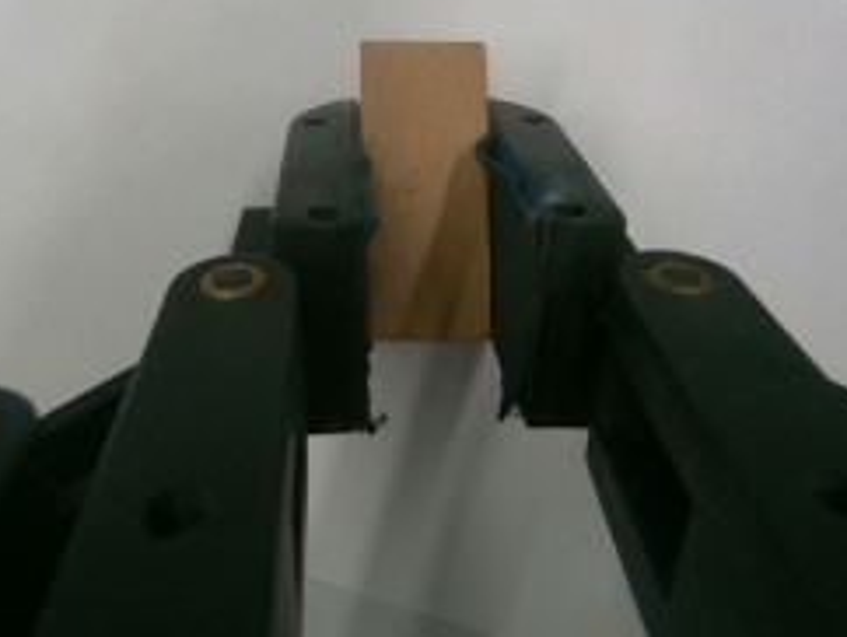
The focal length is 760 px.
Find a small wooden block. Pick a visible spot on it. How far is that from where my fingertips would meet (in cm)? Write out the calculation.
Where the fingertips would meet: at (411, 184), depth ≈ 10.8 cm
Small wooden block: at (421, 75), depth ≈ 9.9 cm
Forward = object depth - fingertip depth = 9.9 - 10.8 = -0.9 cm
Right of the fingertips ≈ 0.1 cm
Down from the fingertips ≈ -1.4 cm
Total distance = sqrt(forward^2 + right^2 + down^2) = sqrt((-0.9)^2 + 0.1^2 + (-1.4)^2) = 1.7 cm
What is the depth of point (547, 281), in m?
0.081
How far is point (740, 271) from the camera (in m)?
0.109
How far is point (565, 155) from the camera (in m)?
0.091
